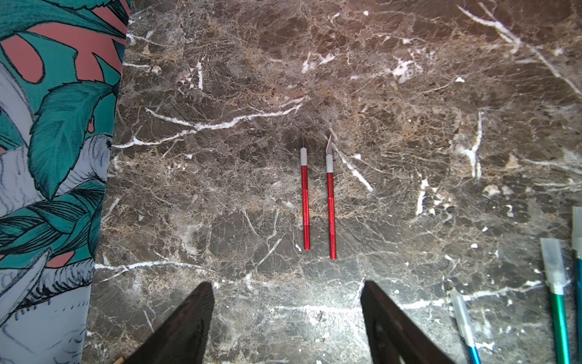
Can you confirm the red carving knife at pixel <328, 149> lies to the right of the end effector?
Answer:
yes
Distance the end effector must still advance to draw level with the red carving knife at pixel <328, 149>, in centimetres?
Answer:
17.4 centimetres
